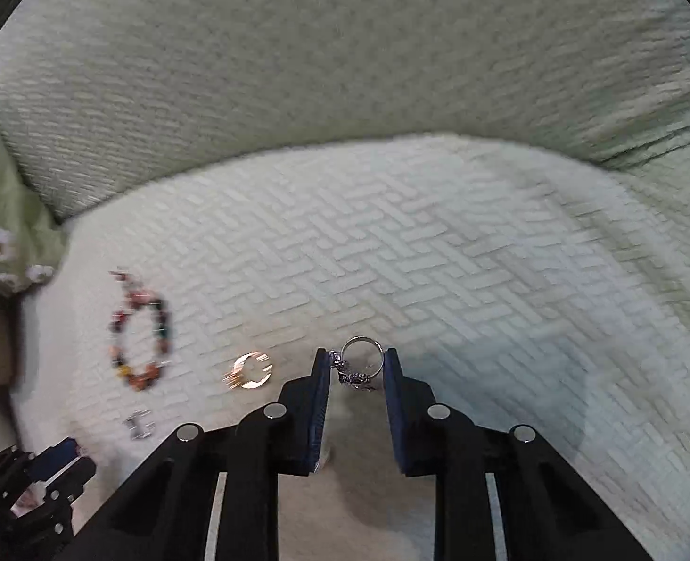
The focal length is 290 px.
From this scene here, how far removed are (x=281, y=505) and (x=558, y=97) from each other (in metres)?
0.32

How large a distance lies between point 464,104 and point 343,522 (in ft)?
0.90

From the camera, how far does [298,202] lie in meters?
0.19

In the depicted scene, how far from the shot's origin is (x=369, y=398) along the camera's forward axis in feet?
0.48

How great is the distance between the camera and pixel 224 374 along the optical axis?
0.16m

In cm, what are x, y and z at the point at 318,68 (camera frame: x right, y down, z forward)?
(-1.7, -13.1, 14.4)

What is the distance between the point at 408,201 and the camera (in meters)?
0.17

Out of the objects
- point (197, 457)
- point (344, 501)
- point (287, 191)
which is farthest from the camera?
point (287, 191)

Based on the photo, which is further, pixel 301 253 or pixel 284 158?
pixel 284 158

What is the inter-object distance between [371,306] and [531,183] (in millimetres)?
133

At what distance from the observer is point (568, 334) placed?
0.12 m

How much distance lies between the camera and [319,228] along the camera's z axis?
180mm

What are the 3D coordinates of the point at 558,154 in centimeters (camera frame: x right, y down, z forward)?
(17.1, -10.2, 17.1)

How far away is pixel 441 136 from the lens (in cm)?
18.2

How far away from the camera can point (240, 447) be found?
0.06m

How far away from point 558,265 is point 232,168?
0.24 metres

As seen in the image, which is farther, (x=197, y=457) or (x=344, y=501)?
(x=344, y=501)

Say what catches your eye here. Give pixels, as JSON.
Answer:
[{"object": "bracelet", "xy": [140, 341]}, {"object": "gold ring", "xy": [251, 369]}, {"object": "silver ornamented ring", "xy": [359, 362]}]
